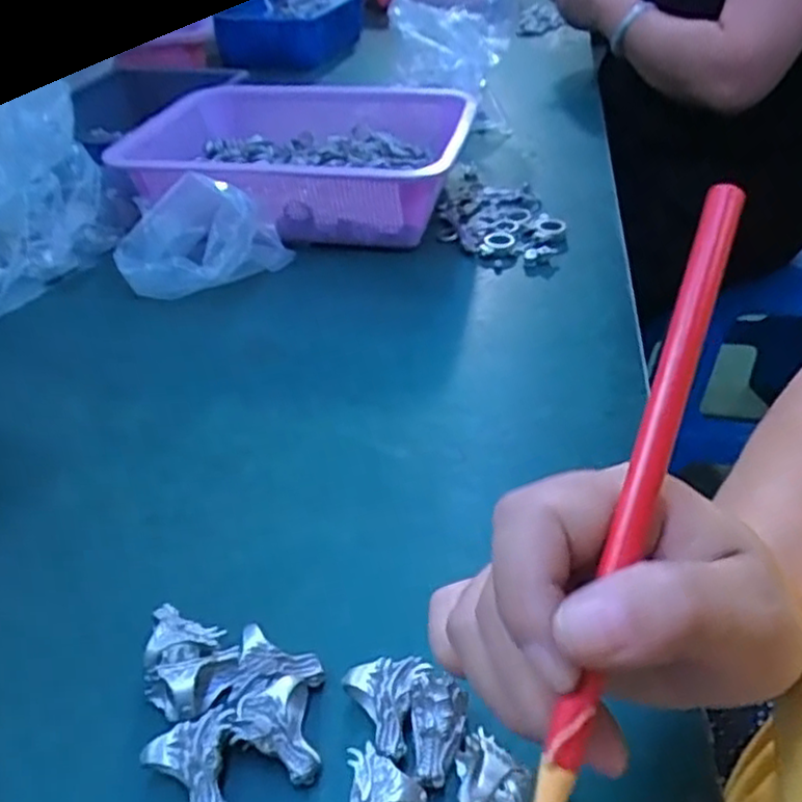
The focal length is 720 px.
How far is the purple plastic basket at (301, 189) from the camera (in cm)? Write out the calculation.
Edge pixels: (104, 161), (451, 168)
Real size ≈ 30.5 cm
Size in pixels = sqrt((451 - 104)^2 + (168 - 161)^2) = 347 px
Depth = focal length * real size / size in pixels = 720 * 30.5 / 347 = 63.3 cm
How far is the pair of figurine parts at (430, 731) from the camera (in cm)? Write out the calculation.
Edge pixels: (420, 657), (420, 786)
Real size ≈ 5.1 cm
Size in pixels = 786 - 657 = 129 px
Depth = focal length * real size / size in pixels = 720 * 5.1 / 129 = 28.5 cm
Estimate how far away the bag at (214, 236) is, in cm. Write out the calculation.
Edge pixels: (137, 295), (247, 195)
Real size ≈ 11.7 cm
Size in pixels = sqrt((247 - 137)^2 + (295 - 195)^2) = 149 px
Depth = focal length * real size / size in pixels = 720 * 11.7 / 149 = 56.5 cm
